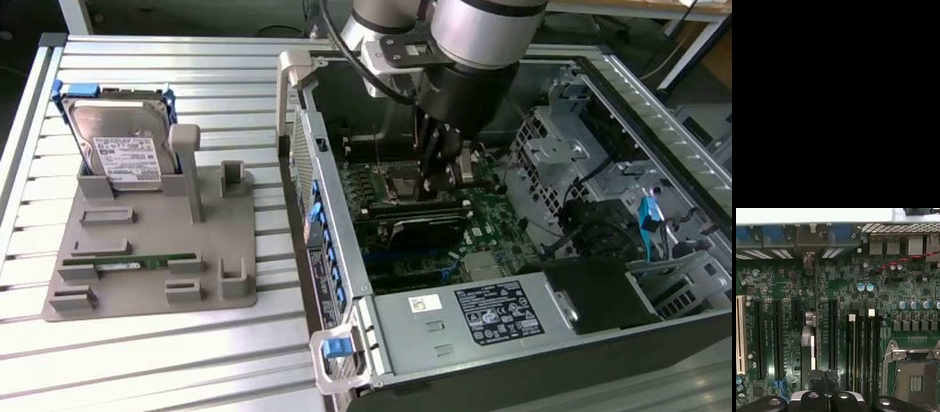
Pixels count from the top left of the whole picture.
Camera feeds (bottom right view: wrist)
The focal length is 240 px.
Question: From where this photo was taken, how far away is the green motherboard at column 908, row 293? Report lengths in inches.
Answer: 10.8 in

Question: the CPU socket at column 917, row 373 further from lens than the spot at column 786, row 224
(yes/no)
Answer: yes

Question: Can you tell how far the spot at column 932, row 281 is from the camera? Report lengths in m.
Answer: 0.276 m

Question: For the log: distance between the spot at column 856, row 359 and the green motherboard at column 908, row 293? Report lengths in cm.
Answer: 9.3 cm

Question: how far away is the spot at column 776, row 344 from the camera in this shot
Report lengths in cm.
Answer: 26.4 cm

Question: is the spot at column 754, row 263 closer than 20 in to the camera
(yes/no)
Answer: yes

